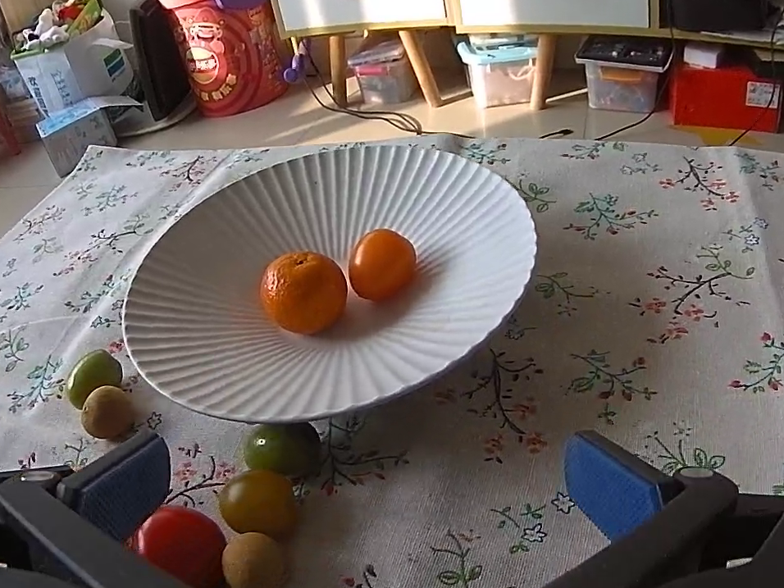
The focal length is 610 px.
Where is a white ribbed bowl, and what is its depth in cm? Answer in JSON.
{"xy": [200, 339], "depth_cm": 29.0}
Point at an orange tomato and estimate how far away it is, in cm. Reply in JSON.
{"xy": [382, 265], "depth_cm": 30.1}
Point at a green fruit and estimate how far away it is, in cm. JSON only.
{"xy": [287, 449], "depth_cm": 23.9}
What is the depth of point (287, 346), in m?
0.30
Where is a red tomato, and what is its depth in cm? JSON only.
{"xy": [182, 542], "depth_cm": 20.6}
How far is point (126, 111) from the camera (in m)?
1.46
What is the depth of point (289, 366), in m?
0.28
